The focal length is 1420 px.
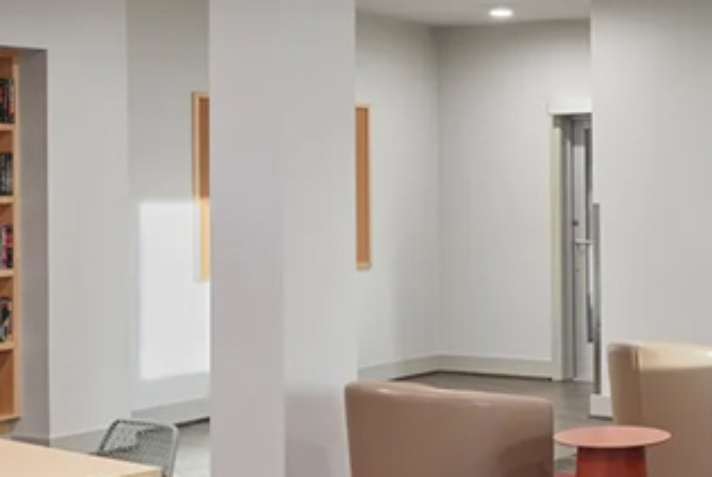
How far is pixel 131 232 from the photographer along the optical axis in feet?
29.8

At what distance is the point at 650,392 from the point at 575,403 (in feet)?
10.6

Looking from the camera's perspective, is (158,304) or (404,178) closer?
(158,304)

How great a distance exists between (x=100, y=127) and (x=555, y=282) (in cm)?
477

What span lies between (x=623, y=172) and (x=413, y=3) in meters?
2.06

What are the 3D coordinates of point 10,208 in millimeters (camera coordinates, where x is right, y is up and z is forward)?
(-2007, 178, 8163)

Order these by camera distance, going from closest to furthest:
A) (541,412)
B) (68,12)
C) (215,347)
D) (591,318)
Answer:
1. (541,412)
2. (215,347)
3. (68,12)
4. (591,318)

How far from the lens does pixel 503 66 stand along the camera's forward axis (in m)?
12.0

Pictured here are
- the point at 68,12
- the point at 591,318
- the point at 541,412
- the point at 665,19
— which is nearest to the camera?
the point at 541,412

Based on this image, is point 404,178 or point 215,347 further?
point 404,178

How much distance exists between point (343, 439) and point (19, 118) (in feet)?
9.49

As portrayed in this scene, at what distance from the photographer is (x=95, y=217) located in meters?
8.30

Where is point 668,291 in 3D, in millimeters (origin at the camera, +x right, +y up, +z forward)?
(2088, -357, 9661)

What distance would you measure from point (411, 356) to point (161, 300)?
3.23 metres

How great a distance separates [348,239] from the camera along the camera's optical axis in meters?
6.74

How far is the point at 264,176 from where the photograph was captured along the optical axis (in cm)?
632

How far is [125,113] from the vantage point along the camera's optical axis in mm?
8501

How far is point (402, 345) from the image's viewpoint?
38.9 feet

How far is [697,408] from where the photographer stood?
7193 mm

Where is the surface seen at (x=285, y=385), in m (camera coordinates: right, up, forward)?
(-0.31, -0.65, 6.28)

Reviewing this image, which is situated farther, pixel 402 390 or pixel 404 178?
pixel 404 178

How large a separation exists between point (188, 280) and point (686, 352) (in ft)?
11.9

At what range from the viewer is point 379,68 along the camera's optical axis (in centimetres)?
1151
